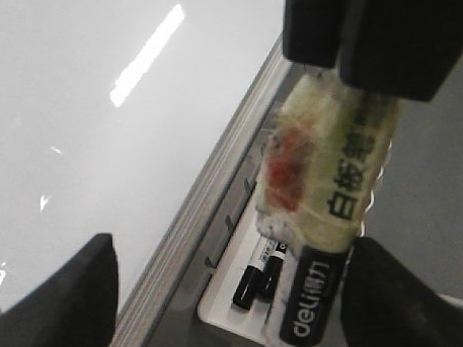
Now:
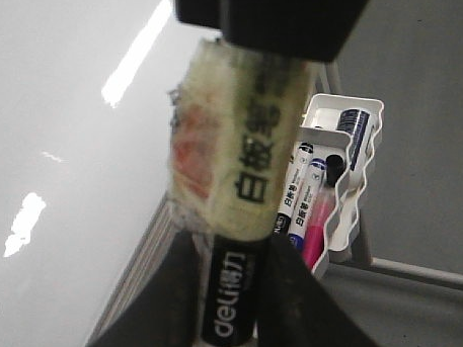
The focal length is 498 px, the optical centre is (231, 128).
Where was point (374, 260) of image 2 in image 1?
hidden
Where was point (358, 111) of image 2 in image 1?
hidden
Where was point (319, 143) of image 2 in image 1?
hidden
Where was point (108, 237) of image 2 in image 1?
[134, 233]
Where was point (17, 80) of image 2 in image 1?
[58, 77]
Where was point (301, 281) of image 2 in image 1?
on the gripper
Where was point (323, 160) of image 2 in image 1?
hidden
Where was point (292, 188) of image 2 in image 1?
hidden
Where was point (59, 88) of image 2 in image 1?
[96, 87]
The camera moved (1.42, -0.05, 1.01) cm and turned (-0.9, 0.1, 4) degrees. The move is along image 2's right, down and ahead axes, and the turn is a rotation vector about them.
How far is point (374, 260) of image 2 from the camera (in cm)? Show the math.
Same point in image 1: hidden, so can't triangulate
Depth ≈ 108.4 cm
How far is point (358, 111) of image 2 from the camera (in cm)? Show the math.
Same point in image 1: hidden, so can't triangulate
Depth ≈ 55.8 cm
